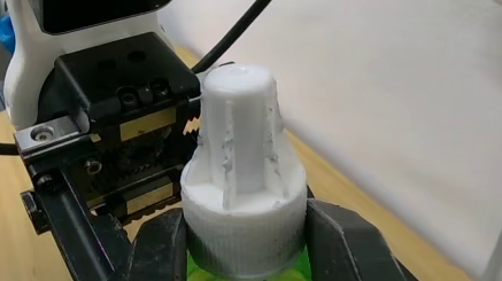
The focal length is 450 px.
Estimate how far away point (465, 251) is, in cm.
29.4
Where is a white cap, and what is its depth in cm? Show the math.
Position in the image: (245, 185)
Opposite edges: (183, 173), (304, 173)
Size in the image = 304 - 183 = 121 px
Real size ≈ 2.4 cm
Depth = focal length * real size / size in the image = 450 * 2.4 / 121 = 8.9 cm
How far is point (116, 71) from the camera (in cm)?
13.3
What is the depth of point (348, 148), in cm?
37.6
